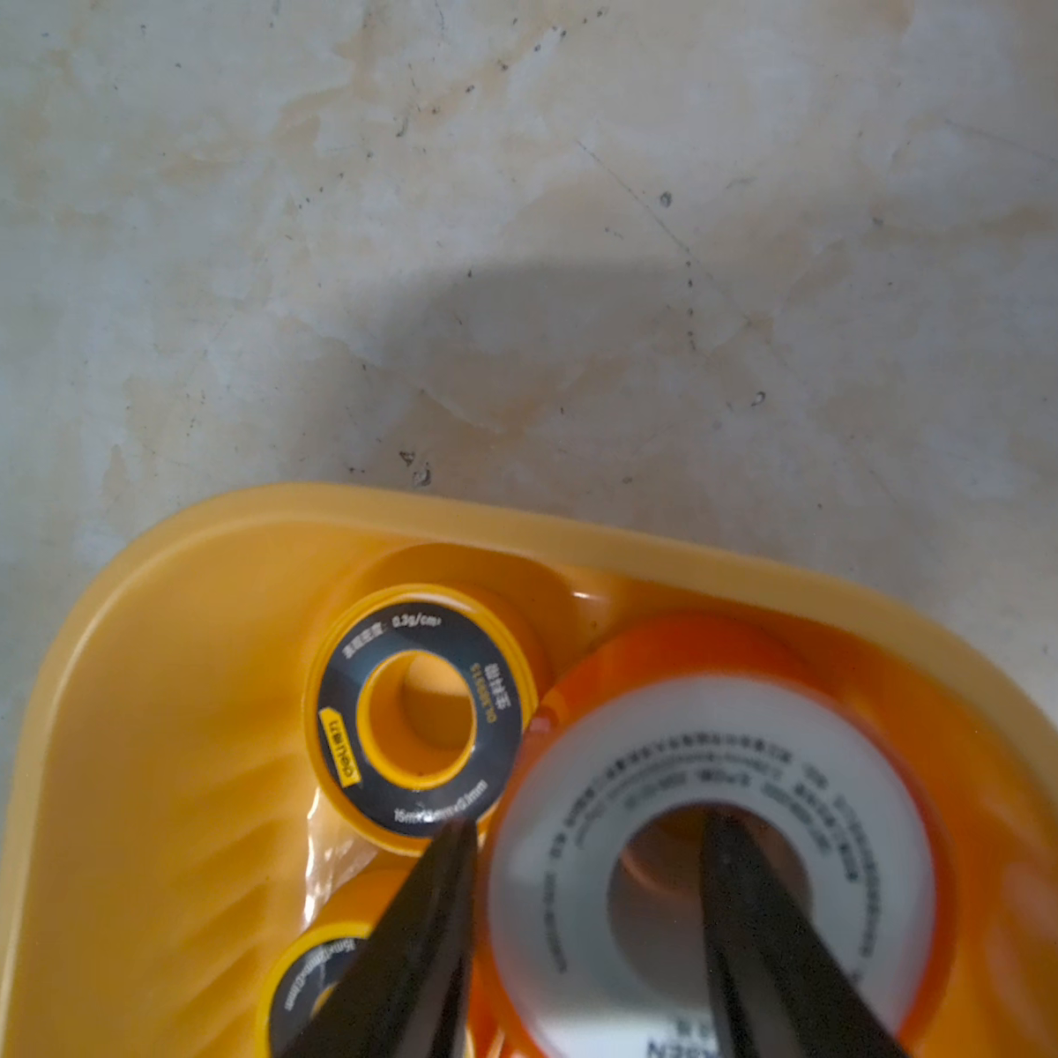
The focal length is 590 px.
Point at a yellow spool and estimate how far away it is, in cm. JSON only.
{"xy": [427, 677], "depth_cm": 14.3}
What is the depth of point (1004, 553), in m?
0.13
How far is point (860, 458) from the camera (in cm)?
13.8
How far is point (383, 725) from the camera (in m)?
0.14
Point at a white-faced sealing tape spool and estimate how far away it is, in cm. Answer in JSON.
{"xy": [697, 740], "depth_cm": 8.6}
